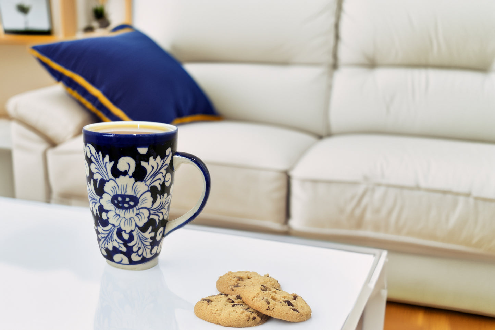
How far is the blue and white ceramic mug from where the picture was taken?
55.5 centimetres
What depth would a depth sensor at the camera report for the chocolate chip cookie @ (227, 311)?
52.9 centimetres
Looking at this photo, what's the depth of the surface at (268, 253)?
63.7 centimetres
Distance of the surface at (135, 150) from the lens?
54.5 centimetres
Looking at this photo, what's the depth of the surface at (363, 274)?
60.4 centimetres
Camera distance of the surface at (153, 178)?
55.8 centimetres
